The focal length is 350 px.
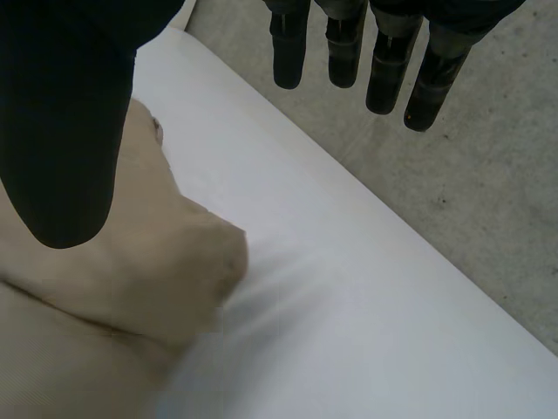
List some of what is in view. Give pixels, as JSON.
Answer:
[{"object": "bunched cloth", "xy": [105, 287]}]

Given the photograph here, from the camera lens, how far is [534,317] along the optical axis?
1.878 feet

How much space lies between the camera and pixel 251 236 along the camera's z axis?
0.365 meters

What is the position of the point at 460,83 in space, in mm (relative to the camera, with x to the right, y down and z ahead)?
(318, -212, 587)

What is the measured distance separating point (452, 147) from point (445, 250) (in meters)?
0.187

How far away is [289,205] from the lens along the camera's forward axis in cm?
46.0

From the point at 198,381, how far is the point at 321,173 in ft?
1.482

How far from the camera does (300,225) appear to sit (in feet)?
1.421

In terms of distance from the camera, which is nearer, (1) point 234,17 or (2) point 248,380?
(2) point 248,380

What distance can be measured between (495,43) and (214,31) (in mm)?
630

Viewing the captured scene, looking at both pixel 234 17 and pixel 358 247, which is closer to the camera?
pixel 358 247

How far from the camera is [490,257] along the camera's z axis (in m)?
0.597

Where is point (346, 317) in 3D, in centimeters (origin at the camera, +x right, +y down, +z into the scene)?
(7.1, 11.1, 34.4)

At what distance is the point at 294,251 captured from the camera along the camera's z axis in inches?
15.11

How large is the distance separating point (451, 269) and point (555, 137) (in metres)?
0.263

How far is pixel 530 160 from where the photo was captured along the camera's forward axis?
54.7 centimetres

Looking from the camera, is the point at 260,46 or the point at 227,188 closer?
the point at 227,188

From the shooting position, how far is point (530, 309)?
574 millimetres
